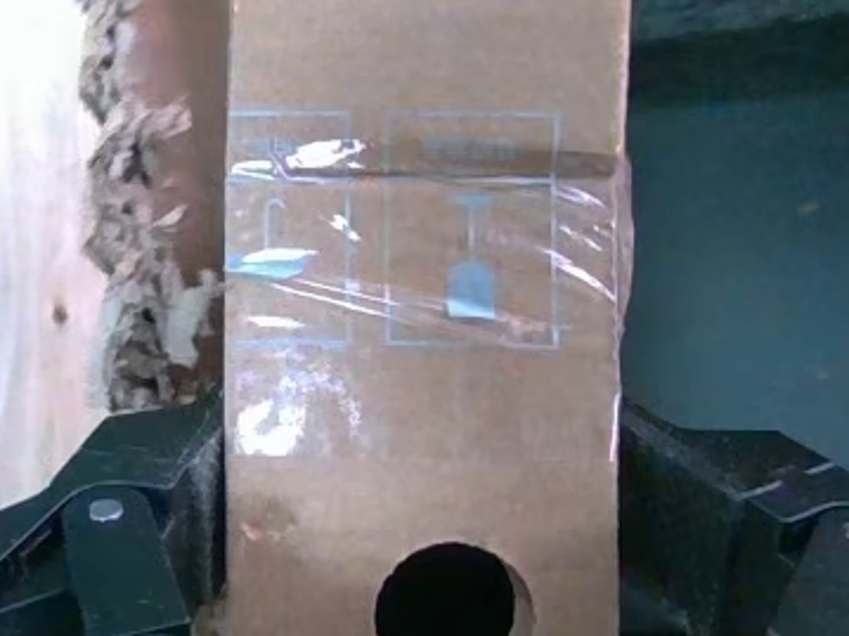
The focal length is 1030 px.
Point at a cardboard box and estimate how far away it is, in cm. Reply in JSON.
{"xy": [431, 43], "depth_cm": 14.1}
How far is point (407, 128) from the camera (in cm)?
14.1
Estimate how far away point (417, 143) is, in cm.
14.1
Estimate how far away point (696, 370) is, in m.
0.40
